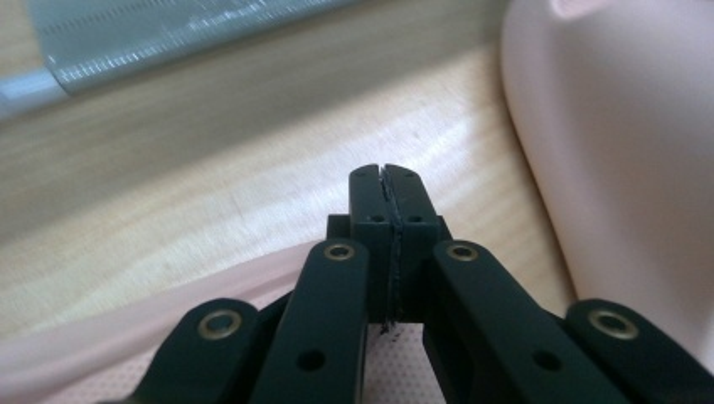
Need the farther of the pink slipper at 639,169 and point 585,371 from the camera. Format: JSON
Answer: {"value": "pink slipper at 639,169"}
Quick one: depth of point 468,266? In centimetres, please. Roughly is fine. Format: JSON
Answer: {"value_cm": 7}
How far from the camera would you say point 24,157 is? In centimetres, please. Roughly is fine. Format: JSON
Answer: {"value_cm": 12}
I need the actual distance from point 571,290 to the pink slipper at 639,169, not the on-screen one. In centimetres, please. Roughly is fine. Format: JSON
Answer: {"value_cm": 5}
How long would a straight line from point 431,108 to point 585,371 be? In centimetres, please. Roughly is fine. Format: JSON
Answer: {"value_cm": 12}
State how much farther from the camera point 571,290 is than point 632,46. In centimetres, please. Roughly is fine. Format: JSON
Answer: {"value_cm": 3}
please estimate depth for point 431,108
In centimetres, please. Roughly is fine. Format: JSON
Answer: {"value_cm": 15}
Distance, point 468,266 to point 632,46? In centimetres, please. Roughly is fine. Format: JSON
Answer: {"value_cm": 10}
